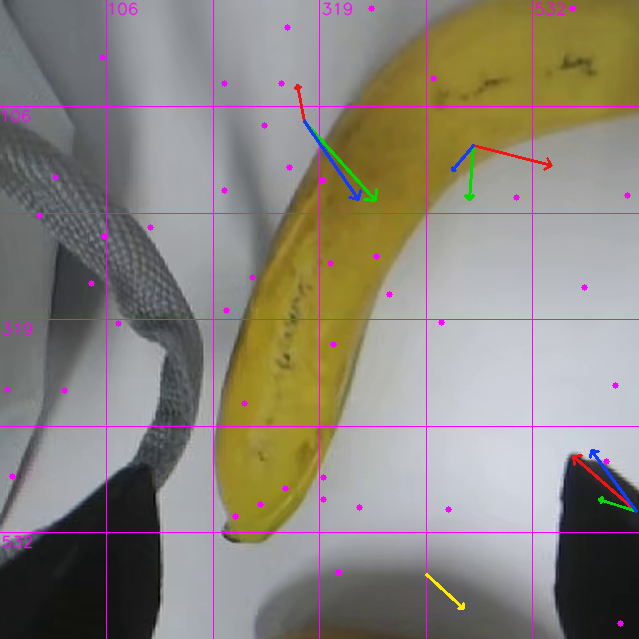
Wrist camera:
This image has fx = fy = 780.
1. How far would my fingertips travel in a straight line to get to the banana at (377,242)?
About 10.3 centimetres.
